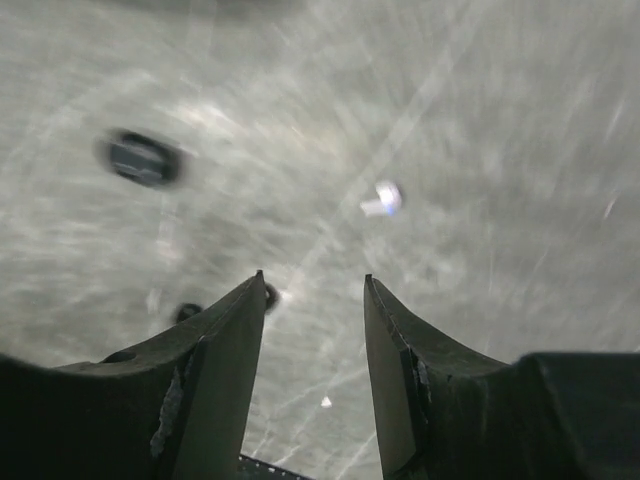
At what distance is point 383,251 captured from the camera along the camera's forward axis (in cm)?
31.4

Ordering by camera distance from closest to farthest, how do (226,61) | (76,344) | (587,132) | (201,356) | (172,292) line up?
(201,356)
(587,132)
(226,61)
(172,292)
(76,344)

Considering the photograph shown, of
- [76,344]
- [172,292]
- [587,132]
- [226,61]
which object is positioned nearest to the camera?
[587,132]

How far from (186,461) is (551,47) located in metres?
0.33

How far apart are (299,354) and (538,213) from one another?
0.22 metres

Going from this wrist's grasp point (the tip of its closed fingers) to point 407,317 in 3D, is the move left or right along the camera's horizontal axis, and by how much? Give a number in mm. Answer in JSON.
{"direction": "right", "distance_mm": 26}

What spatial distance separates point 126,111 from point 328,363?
0.28 m

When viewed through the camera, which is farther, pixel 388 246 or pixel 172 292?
pixel 172 292

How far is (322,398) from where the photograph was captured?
0.33 m

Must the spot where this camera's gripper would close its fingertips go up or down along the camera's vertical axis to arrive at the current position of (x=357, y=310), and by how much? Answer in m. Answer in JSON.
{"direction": "down", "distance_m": 0.041}

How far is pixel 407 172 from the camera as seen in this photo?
30.6 centimetres

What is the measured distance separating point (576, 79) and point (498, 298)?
16.9 cm

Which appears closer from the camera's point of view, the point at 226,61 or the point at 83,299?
the point at 226,61

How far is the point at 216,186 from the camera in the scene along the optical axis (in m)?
0.34

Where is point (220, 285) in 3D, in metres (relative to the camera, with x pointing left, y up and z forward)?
(0.093, -0.041, 0.342)

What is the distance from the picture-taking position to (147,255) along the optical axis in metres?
0.35

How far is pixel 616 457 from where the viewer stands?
0.095 feet

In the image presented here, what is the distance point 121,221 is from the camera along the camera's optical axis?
0.35m

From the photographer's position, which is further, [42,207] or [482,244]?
[42,207]

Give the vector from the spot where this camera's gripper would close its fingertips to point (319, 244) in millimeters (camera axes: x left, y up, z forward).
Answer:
(1, 13, 174)

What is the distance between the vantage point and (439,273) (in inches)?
12.10

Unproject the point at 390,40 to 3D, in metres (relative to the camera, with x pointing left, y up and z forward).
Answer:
(-0.049, 0.152, 0.300)

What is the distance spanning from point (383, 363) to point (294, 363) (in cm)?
25.2

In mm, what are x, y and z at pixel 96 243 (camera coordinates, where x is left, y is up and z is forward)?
(214, -5, 361)

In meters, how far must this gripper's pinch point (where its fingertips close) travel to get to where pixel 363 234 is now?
0.17

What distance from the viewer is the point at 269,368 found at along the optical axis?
0.34 meters

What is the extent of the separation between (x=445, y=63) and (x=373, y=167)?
3.69 inches
